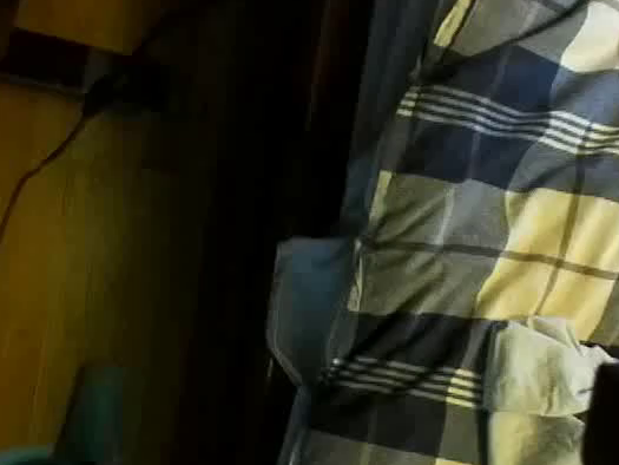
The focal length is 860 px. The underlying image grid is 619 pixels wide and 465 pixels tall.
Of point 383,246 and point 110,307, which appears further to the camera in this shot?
point 110,307

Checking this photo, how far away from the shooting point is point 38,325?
138.5 cm

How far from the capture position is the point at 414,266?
0.834 m

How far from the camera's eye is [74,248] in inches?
55.50

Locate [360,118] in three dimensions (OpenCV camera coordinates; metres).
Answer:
(0.046, -0.107, 0.850)

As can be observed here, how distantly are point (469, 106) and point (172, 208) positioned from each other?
2.445 ft

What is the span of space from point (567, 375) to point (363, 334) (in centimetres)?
19.0

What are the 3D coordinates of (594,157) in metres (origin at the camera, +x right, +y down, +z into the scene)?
(0.266, -0.069, 0.879)

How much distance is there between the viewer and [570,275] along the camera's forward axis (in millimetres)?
862

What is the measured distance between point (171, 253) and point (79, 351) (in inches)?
9.04

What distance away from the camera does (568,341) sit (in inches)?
33.30

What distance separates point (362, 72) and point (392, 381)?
11.66 inches

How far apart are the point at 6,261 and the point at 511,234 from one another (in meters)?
0.856

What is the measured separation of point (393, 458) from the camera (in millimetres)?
849

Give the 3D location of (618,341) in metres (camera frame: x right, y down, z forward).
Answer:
(0.293, 0.107, 0.877)

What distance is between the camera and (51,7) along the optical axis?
4.547 feet

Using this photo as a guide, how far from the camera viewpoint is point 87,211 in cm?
141.8

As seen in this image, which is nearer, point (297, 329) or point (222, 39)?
point (297, 329)

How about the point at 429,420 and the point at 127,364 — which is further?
the point at 127,364

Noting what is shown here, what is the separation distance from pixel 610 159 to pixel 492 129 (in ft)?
0.407

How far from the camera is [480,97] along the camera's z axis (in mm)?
835
